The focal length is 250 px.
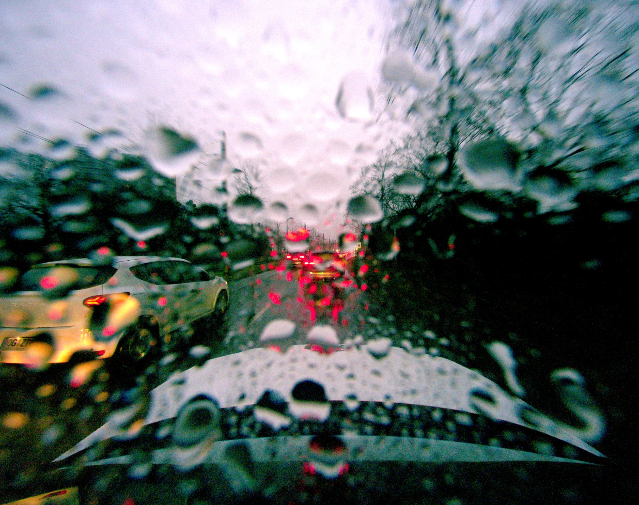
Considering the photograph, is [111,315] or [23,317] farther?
[111,315]

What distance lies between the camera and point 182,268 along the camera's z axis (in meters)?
4.67

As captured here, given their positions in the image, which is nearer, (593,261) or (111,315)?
(111,315)

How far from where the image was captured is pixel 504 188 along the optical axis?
9.58 metres

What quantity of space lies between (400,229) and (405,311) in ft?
61.6

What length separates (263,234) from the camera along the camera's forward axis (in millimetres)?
60324

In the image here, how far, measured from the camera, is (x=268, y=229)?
200 feet

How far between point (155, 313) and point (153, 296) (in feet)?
0.85

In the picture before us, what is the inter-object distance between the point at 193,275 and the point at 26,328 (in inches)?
98.8

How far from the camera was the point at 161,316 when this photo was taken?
3.82 meters

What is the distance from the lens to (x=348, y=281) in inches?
393

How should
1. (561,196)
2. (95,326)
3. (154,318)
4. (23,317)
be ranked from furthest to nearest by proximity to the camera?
(561,196) → (154,318) → (95,326) → (23,317)

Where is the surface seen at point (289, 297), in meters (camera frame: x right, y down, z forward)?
(-1.19, 1.77, 9.87)

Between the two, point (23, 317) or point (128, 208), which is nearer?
point (23, 317)

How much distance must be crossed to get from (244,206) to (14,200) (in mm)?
22151

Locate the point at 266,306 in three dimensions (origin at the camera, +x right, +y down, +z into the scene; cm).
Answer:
(-147, 150, 691)

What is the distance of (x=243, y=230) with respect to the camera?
2721 inches

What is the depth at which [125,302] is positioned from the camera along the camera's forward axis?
3191 millimetres

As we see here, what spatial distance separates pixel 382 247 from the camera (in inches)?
1204

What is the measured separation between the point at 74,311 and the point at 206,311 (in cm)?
247

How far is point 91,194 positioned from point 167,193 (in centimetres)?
2310

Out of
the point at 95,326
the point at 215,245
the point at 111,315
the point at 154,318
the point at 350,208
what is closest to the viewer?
the point at 95,326

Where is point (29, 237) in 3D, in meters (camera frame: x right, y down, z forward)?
(-31.46, -1.65, 26.99)
